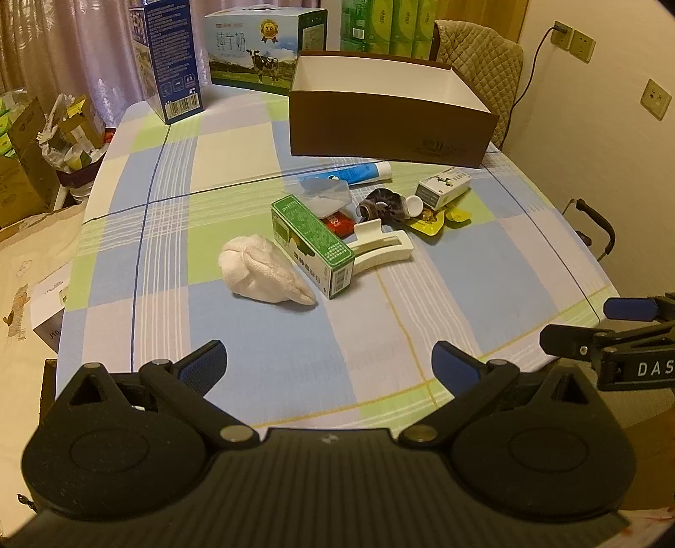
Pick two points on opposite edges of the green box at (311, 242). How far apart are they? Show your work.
True size ≈ 12.6 cm
Edge pixels: (274, 202), (349, 284)
Apparent size = sqrt((349 - 274)^2 + (284 - 202)^2) = 111 px
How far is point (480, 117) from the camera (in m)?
0.426
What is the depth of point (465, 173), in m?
0.457
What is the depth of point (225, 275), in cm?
30.9
